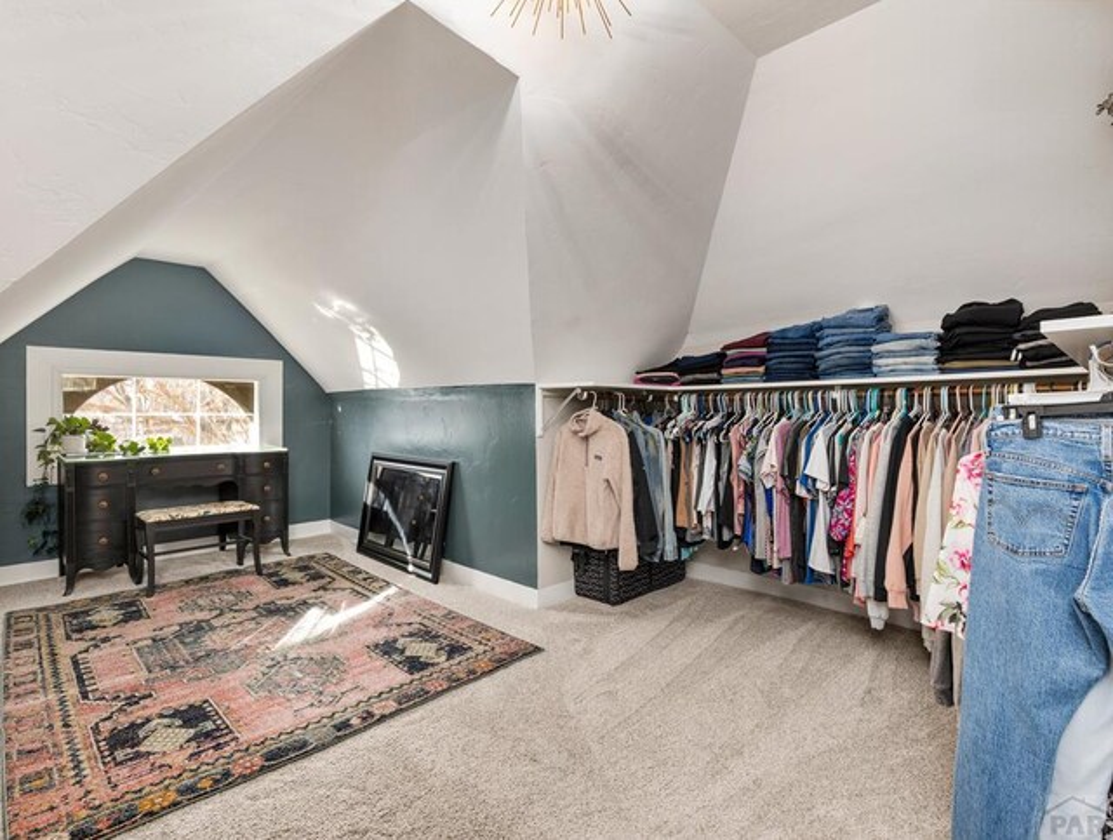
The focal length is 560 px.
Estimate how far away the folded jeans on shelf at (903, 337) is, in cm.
278.1
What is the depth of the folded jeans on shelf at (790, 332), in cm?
323.2
